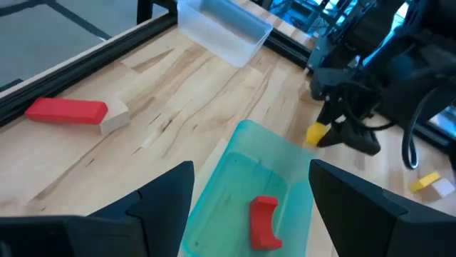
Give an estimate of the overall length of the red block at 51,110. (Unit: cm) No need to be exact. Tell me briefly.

It measures roughly 9 centimetres.

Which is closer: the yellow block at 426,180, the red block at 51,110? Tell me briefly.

It's the red block.

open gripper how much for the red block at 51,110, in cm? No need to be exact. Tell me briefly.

I'd estimate 3 centimetres.

